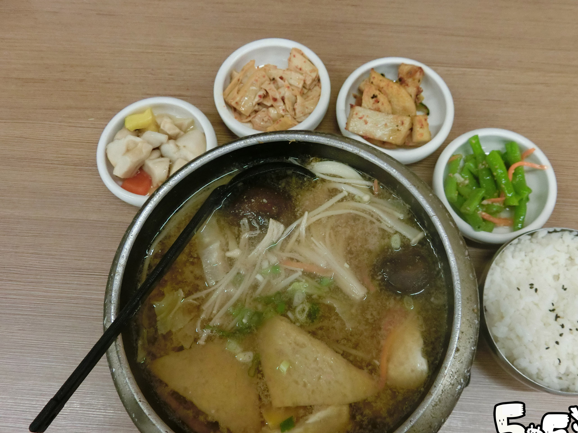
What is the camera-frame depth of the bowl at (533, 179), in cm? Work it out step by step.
Edges: (432, 185), (557, 185)
True size parallel to the image plane ≈ 9.9 cm
Size in pixels = 557 - 432 = 125 px
Focal length ≈ 490 px
Depth = focal length · true size / size in pixels = 490 · 9.9 / 125 = 38.8 cm
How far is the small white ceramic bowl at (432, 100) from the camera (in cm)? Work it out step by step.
Edges: (335, 110), (454, 110)
True size parallel to the image plane ≈ 9.9 cm
Size in pixels = 454 - 335 = 119 px
Depth = focal length · true size / size in pixels = 490 · 9.9 / 119 = 40.8 cm
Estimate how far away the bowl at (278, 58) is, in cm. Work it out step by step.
Edges: (213, 87), (330, 87)
True size parallel to the image plane ≈ 9.8 cm
Size in pixels = 330 - 213 = 117 px
Depth = focal length · true size / size in pixels = 490 · 9.8 / 117 = 41.0 cm
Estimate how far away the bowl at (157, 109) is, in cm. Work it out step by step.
Edges: (104, 184), (199, 109)
True size parallel to the image plane ≈ 9.8 cm
Size in pixels = √((199 - 104)² + (184 - 109)²) = 121 px
Depth = focal length · true size / size in pixels = 490 · 9.8 / 121 = 39.7 cm
